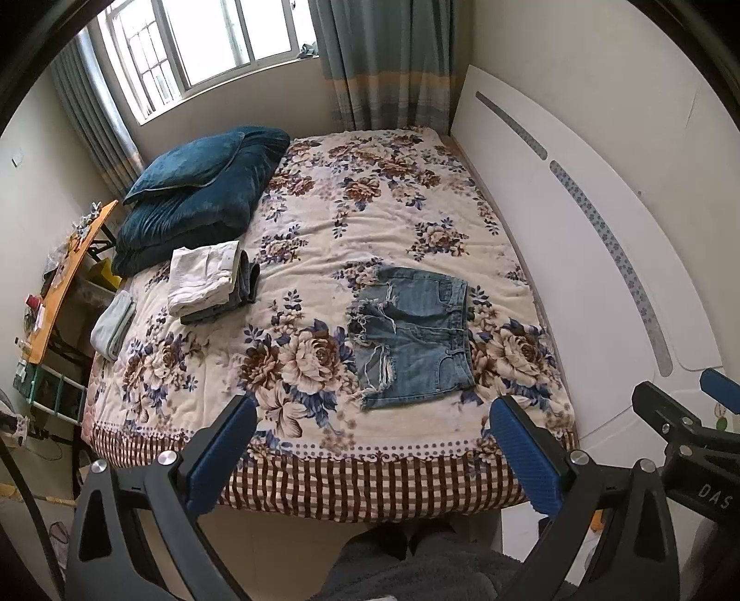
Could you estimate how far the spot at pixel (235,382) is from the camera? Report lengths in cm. About 74.0 cm from the camera.
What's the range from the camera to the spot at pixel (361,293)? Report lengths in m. Estimated at 0.860 m.
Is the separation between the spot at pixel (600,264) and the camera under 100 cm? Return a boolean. true
